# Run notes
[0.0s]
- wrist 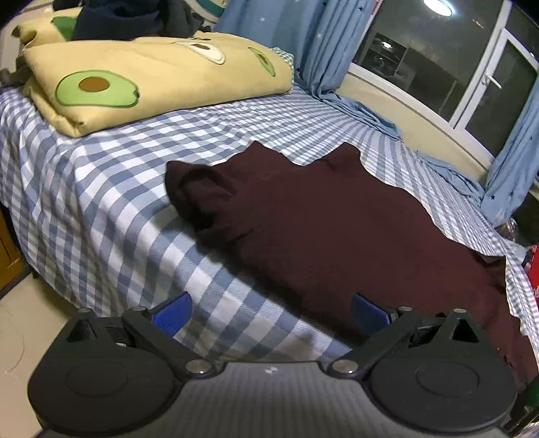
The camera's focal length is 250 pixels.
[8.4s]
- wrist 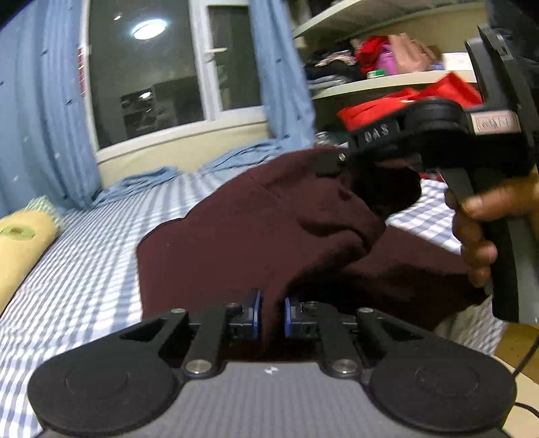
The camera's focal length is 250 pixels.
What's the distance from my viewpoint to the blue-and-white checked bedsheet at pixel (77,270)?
About 461 mm
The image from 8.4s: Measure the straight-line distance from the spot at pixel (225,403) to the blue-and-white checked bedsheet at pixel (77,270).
About 619 mm
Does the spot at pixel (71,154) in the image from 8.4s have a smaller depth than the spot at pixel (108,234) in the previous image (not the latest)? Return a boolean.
False
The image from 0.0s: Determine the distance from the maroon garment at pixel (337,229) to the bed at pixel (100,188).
About 253 mm
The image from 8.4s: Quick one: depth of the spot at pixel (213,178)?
About 1106 mm
